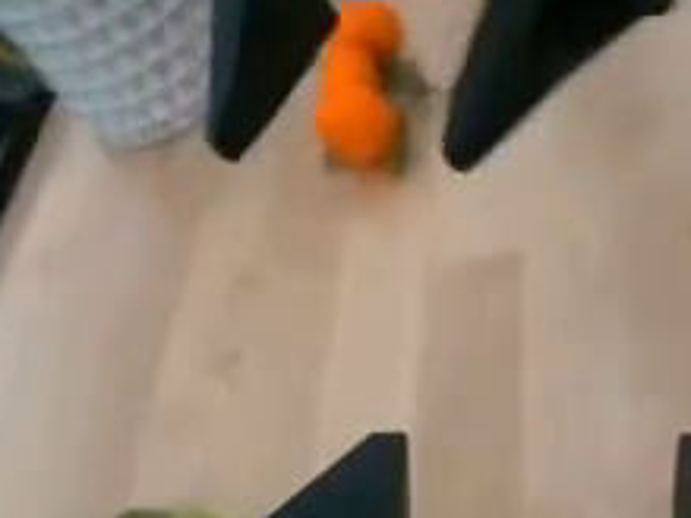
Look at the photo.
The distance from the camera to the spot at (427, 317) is 47.2 cm.
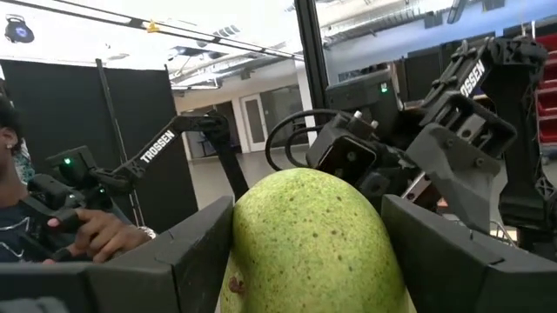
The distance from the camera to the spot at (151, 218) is 197.1 cm.
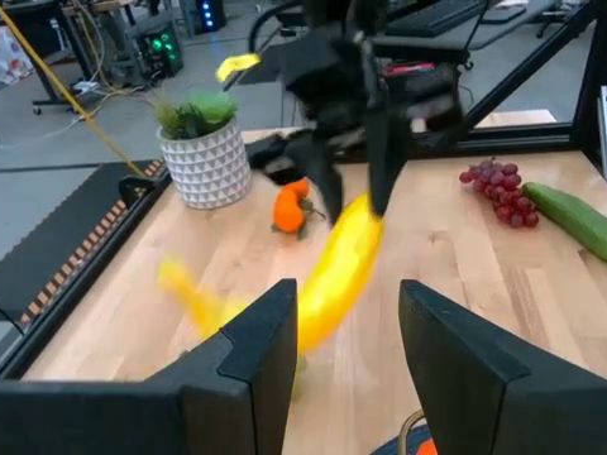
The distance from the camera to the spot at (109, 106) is 425.4 cm.
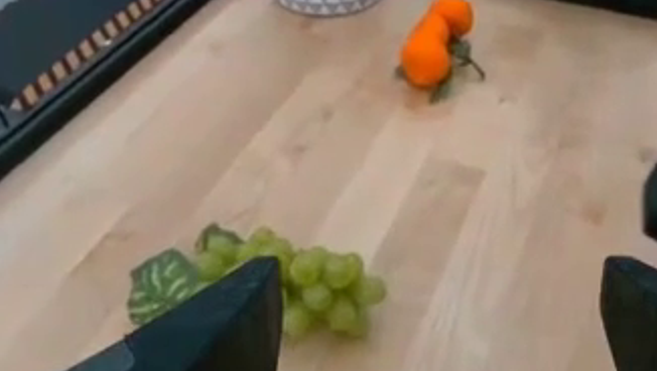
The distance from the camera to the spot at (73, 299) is 44.9 cm.
